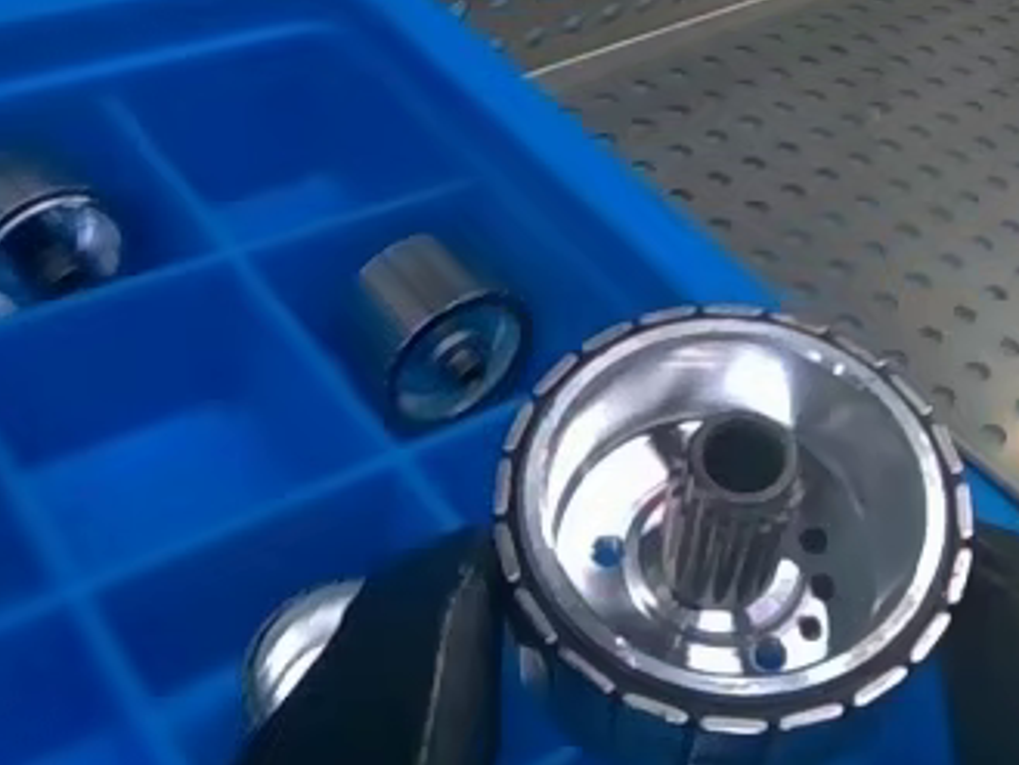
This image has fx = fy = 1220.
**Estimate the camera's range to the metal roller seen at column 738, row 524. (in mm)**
89 mm or so.

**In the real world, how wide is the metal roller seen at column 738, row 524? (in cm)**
Around 3.7 cm across.

